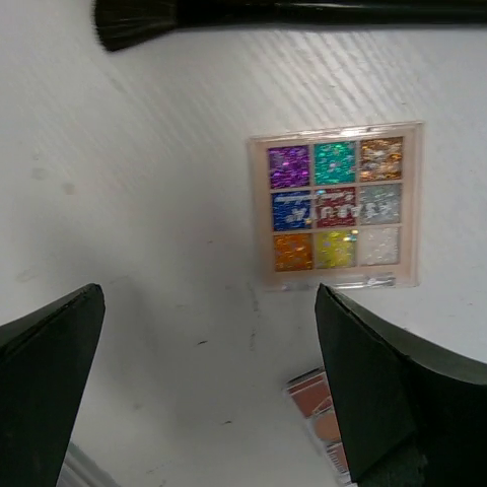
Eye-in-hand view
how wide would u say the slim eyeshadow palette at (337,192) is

0.071 meters.

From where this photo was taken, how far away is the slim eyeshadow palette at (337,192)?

0.175 meters.

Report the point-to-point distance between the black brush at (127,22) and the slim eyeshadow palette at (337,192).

0.111 meters.

